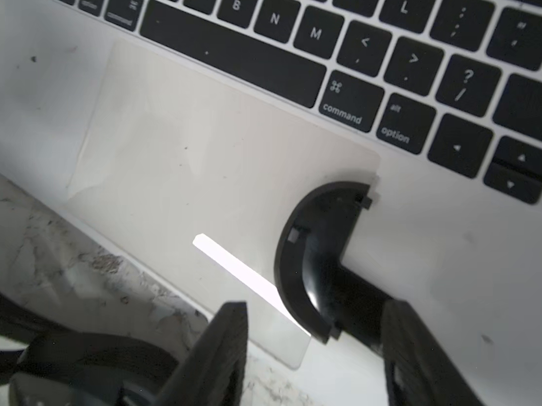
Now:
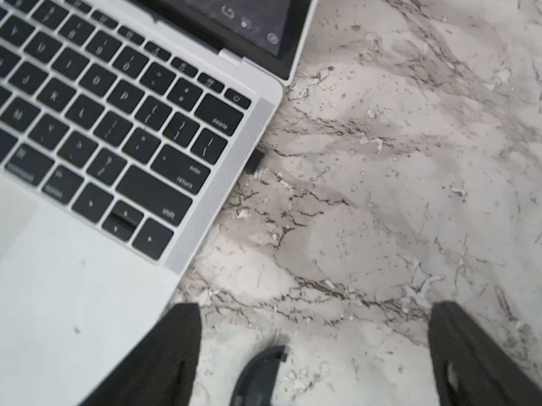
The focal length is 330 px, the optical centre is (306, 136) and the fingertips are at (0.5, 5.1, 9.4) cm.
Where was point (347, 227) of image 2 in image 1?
out of view
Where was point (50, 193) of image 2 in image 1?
[391, 138]
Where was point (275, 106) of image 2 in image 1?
out of view
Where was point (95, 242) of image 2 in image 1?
[484, 205]
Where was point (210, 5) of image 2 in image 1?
out of view
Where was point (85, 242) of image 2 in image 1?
[468, 205]
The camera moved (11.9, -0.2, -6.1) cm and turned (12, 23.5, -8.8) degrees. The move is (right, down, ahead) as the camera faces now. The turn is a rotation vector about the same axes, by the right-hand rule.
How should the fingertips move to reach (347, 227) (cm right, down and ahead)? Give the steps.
Same point in image 1: out of view, so can't triangulate
Depth by eye ≈ 20.3 cm
Right of the camera ≈ 2.6 cm
Down from the camera ≈ 5.2 cm
From the fingertips = (right, down, depth) − fingertips = (2.6, 5.2, 20.3) − (0.5, 5.1, 9.4) = (2.1, 0.1, 10.9) cm
Between the fingers? no
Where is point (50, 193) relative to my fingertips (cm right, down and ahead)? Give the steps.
Same point in image 1: (391, 138)
Lens distortion: small
Without the rotation = (391, 138) rotated by (-12, -23.5, 8.8) degrees = (247, 211)
Disparity in x = 247 − 50 = 197 px
Pixels from centre = 247 − 306 = -59 px
Depth = (focal length × move right − pixels from centre × move ahead) / disparity = (330 × 11.9 − (-59) × (-6.1)) / 197 = (3927 − 359.9) / 197 = 3567.1 / 197 = 18.1 cm
Right of the camera ≈ -14.0 cm
Down from the camera ≈ 2.9 cm
From the fingertips = (right, down, depth) − fingertips = (-14.0, 2.9, 18.1) − (0.5, 5.1, 9.4) = (-14.5, -2.2, 8.7) cm
Between the fingers? no
